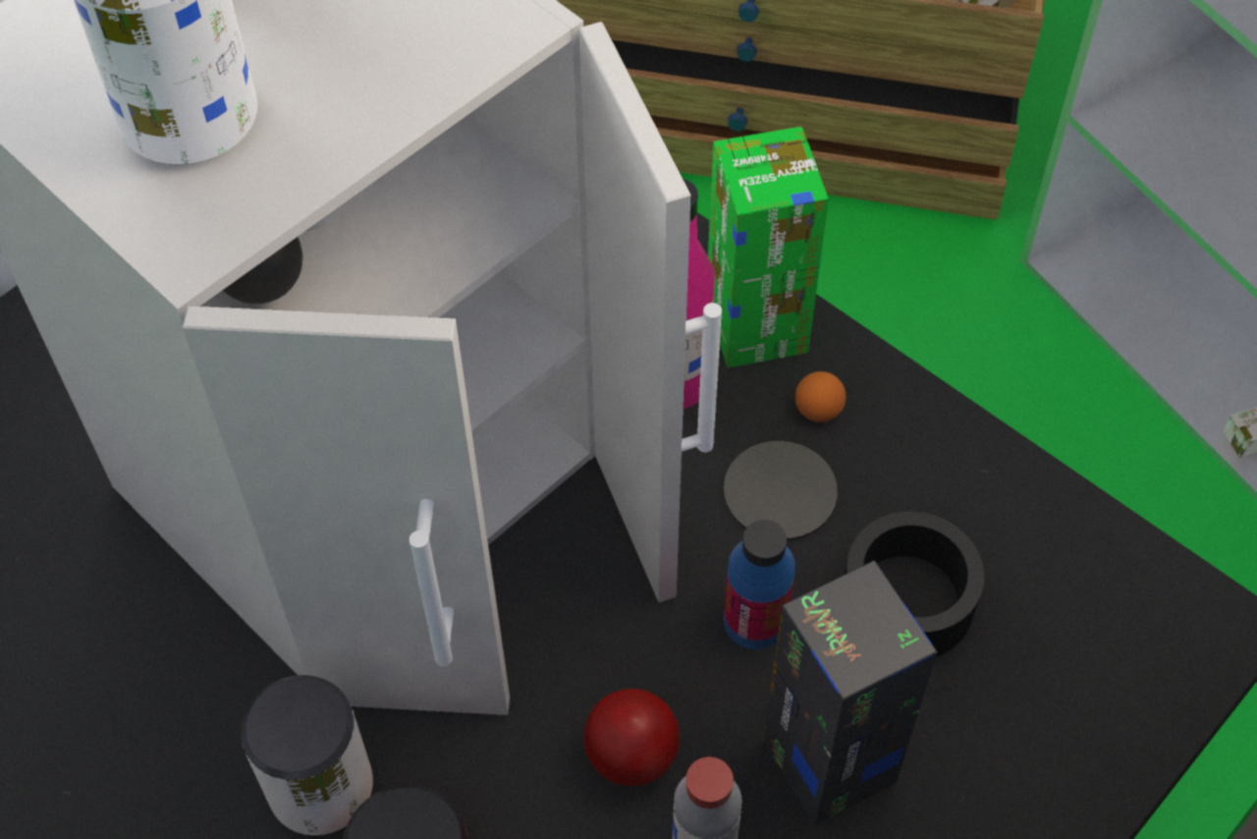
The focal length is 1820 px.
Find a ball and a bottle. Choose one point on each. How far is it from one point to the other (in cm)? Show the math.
Ball: at (631, 737), depth ≈ 123.5 cm
Bottle: at (758, 585), depth ≈ 126.4 cm
Difference in the image plane ≈ 13.4 cm
Depth difference = 126.4 − 123.5 = 2.9 cm
Distance = √(difference in the image plane² + depth difference²) = √(13.4² + 2.9²) = 13.7 cm
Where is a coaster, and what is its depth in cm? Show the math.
Pixel: (781, 487)
Opposite edges: (726, 474), (835, 503)
Apparent size = √((835 − 726)² + (503 − 474)²) = 113 px
Physical size ≈ 8.7 cm
Distance = focal length × physical size / apparent size = 1820 × 8.7 / 113 = 140.1 cm
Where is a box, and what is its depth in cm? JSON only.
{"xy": [766, 244], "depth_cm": 135.1}
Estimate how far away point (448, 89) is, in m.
1.01
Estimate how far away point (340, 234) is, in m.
1.15
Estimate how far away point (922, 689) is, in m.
1.15
